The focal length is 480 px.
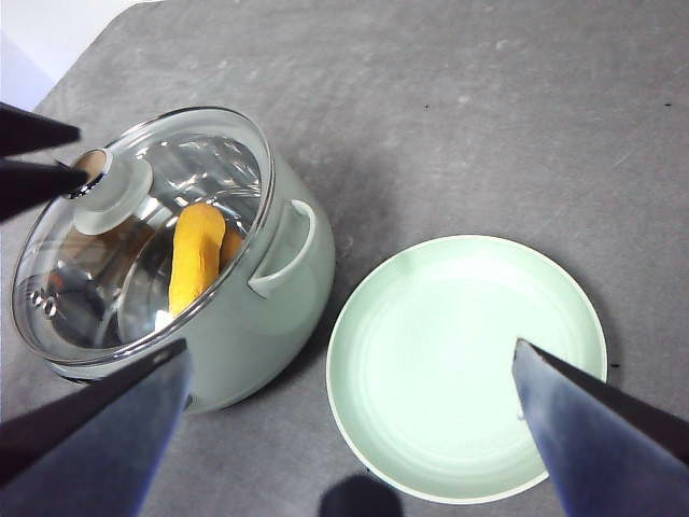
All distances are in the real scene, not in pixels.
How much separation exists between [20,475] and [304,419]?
34.5 cm

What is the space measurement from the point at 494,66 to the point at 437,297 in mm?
286

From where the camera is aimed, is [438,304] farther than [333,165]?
No

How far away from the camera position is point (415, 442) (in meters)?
0.354

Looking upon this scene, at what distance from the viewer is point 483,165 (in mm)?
467

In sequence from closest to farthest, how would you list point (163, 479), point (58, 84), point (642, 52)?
point (163, 479)
point (642, 52)
point (58, 84)

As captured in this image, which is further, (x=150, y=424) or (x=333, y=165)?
(x=333, y=165)

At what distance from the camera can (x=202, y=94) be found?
73.6 cm

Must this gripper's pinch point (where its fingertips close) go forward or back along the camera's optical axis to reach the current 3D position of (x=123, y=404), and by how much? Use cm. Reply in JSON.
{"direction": "back", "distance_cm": 3.7}

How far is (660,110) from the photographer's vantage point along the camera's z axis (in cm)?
42.5

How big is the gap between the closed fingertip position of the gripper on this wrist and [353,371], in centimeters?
27.0

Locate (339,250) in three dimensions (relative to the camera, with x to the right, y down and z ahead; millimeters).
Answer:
(-13, -7, 479)

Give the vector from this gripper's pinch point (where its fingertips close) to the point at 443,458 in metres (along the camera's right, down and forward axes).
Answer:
(0.063, 0.115, 0.207)

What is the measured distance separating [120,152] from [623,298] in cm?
43.4

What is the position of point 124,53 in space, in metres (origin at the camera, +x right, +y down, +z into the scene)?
(-0.437, -0.390, 0.932)

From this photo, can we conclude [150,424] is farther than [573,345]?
No

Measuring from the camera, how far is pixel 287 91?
657 millimetres

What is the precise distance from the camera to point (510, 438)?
13.07 inches

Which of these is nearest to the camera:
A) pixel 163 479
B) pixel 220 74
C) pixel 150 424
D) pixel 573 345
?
pixel 150 424

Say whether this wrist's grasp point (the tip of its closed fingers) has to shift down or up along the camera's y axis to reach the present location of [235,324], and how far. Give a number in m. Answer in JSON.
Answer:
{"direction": "down", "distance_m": 0.022}

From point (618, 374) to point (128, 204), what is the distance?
0.372 metres

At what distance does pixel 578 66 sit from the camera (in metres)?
0.487

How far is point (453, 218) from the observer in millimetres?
448

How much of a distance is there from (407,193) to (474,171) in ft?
0.220

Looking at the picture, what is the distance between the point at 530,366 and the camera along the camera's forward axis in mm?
121

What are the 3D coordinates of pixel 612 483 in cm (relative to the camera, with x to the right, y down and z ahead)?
(4.9, 4.3, 9.2)

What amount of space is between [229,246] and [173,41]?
1.977ft
